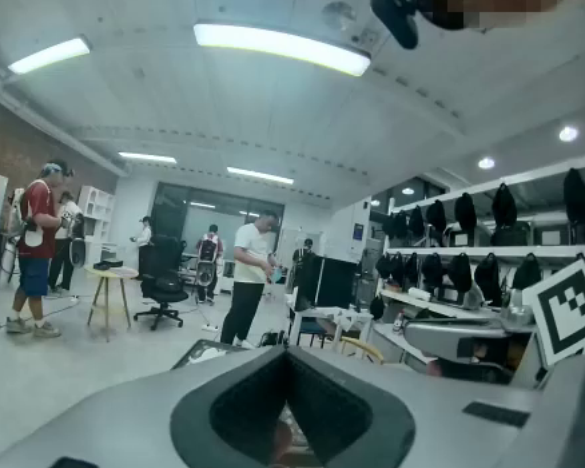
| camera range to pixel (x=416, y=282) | 5 feet |
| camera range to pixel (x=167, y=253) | 9 feet |
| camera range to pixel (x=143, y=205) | 15 feet |
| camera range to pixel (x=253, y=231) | 7 feet |
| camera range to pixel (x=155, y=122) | 9 feet |
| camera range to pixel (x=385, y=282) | 7 feet |
